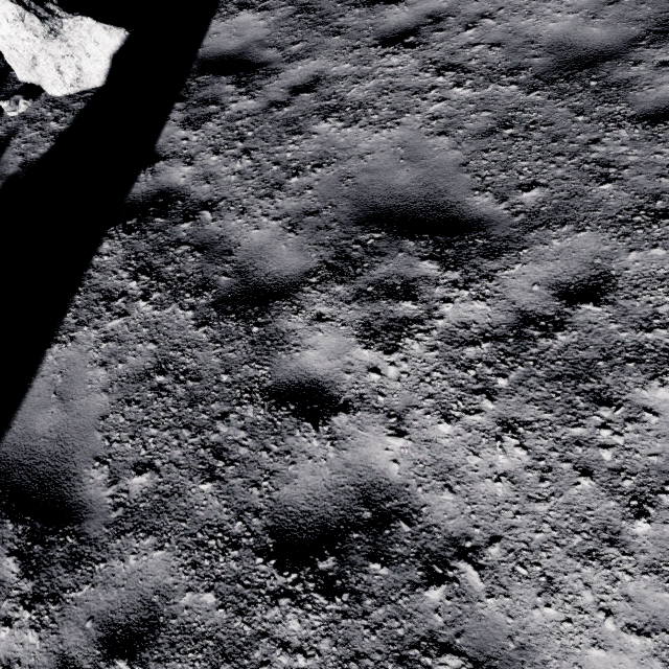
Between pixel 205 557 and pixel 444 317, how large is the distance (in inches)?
102

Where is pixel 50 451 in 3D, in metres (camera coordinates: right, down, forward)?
(-2.54, 1.04, 2.99)

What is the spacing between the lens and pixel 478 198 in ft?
10.3

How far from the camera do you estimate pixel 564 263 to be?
8.77 ft

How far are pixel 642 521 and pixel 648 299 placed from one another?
4.94 feet

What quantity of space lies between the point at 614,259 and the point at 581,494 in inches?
69.6

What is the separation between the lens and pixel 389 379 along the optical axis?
8.91 ft

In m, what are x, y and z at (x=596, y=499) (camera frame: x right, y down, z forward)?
(1.68, 1.06, 2.15)

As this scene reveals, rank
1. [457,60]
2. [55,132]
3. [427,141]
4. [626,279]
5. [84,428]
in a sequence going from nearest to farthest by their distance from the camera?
[626,279]
[84,428]
[427,141]
[457,60]
[55,132]

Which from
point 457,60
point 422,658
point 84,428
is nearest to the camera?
point 422,658

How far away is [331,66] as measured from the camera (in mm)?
4438

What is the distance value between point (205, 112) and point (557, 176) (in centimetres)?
446

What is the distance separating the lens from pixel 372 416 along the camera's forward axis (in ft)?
8.72

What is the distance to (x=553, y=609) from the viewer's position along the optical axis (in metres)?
2.03

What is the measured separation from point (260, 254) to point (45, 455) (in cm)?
268

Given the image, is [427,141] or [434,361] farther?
[427,141]

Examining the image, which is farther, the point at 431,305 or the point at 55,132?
the point at 55,132

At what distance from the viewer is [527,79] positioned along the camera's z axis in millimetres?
3602

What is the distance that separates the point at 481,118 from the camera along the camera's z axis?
11.6ft

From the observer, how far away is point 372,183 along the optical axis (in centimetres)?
351

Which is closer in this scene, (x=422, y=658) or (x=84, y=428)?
(x=422, y=658)

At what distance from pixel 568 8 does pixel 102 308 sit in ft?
20.6

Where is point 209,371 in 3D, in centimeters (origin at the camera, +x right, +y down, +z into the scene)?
(-114, 34, 306)
